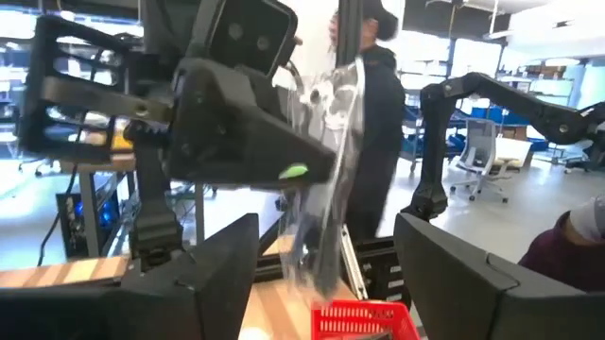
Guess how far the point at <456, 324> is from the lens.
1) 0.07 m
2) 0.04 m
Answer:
1
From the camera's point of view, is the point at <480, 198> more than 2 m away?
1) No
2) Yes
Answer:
2
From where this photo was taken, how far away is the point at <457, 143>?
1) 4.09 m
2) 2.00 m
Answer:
1
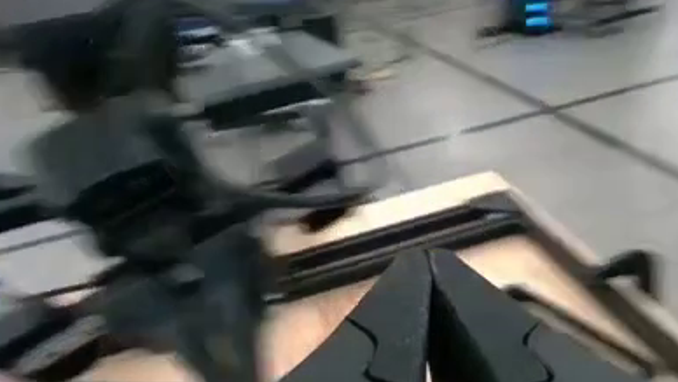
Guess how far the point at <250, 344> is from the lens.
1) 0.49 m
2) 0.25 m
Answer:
2
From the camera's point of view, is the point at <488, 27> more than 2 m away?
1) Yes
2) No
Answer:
1
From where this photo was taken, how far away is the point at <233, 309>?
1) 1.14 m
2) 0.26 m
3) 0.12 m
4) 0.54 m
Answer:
2
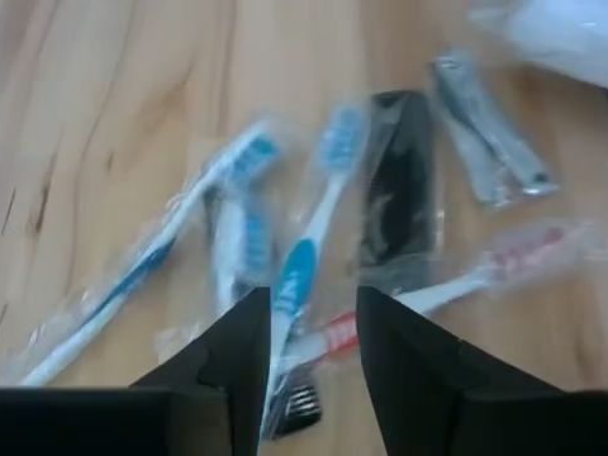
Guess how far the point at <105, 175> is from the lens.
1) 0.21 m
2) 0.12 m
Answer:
1
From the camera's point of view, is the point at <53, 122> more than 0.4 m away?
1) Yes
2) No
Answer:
2
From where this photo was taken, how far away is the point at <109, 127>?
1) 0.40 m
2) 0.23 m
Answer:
2
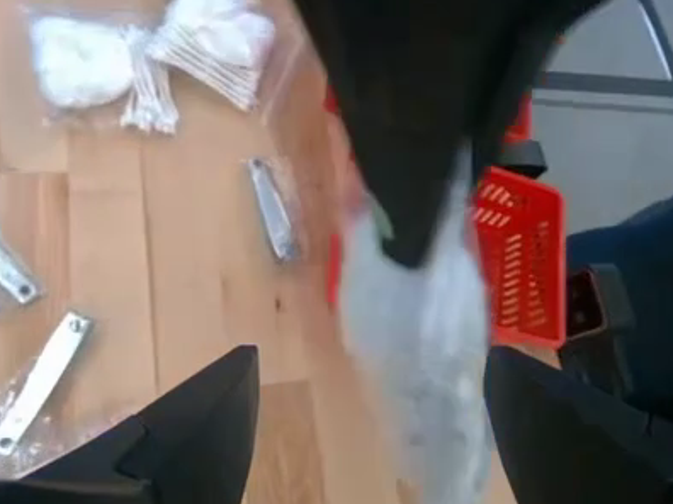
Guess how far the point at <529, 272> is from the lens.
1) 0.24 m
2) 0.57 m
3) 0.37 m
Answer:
3
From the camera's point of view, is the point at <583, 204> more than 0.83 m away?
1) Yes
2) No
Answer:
1
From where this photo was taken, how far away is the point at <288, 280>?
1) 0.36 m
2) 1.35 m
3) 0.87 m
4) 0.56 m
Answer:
1
